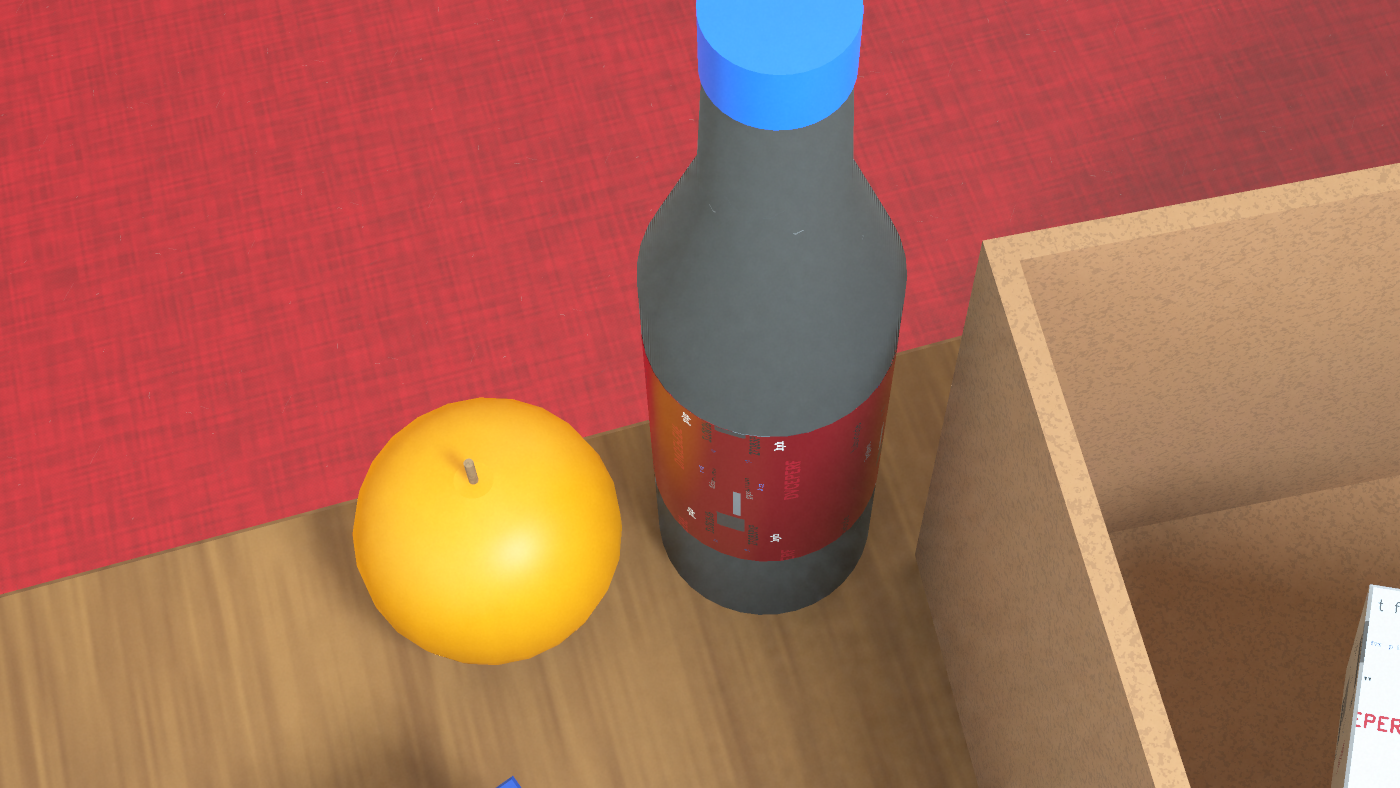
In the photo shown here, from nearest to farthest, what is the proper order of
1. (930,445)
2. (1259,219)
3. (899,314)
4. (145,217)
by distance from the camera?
(1259,219) < (899,314) < (930,445) < (145,217)

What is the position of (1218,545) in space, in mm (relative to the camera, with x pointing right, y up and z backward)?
(145, -42, -545)

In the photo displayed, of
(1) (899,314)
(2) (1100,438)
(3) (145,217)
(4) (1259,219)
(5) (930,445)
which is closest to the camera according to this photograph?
(4) (1259,219)

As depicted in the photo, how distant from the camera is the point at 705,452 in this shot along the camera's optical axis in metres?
0.456

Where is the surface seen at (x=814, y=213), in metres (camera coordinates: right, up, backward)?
(0.023, 0.036, -0.385)

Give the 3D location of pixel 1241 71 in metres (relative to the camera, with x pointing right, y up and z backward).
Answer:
(0.463, 0.276, -1.665)

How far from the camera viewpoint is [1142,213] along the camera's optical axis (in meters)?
0.399

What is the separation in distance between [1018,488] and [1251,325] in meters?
0.079

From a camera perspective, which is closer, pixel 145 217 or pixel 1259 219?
pixel 1259 219

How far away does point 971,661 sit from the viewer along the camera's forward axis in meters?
0.494

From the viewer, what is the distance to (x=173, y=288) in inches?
62.47

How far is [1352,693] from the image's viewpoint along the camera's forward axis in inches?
16.46

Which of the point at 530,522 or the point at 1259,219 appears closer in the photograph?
the point at 1259,219

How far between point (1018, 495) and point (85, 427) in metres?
1.251

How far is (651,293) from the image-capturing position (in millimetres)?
422

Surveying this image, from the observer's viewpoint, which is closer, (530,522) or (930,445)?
(530,522)

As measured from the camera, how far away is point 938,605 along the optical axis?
526 mm

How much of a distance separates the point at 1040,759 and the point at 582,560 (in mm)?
129

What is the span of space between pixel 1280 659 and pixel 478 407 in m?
0.228

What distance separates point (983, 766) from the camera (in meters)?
0.505

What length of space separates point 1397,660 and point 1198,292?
0.288 ft

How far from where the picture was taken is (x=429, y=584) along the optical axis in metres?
0.487

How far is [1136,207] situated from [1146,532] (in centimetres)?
110.1
